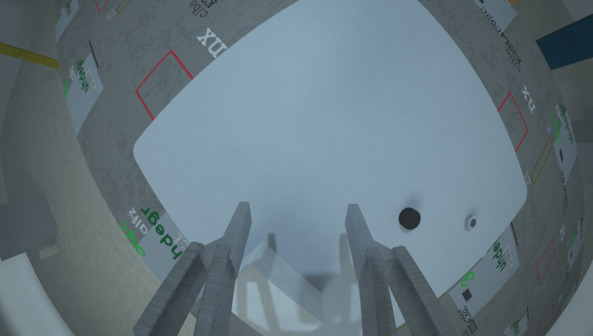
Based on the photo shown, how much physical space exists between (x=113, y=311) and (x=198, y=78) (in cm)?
228.6

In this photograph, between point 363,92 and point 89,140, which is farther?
point 89,140

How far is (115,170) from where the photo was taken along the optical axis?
0.735 ft

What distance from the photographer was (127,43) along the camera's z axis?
21.2 cm

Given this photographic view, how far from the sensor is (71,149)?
107.1cm

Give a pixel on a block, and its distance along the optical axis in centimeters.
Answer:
(275,296), 16.7 centimeters

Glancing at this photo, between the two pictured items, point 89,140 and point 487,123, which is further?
point 89,140

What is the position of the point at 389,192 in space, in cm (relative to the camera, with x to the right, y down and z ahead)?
(9.5, 2.5, 20.7)

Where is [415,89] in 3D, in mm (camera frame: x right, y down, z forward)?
(126, -84, 198)

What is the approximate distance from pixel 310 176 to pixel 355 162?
0.047 metres

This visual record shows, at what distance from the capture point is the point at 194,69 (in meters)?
0.210

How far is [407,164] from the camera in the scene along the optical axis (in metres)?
0.204

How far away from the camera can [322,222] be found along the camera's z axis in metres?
0.213

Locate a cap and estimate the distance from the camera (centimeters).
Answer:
(409, 218), 19.6 centimeters

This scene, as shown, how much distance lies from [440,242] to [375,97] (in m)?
0.183

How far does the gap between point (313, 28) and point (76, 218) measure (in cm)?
213.0

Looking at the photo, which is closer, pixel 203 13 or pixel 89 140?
pixel 203 13

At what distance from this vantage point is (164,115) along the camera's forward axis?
0.215 metres

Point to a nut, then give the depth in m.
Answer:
[473, 222], 0.200 m

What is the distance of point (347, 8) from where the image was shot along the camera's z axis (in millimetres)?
196
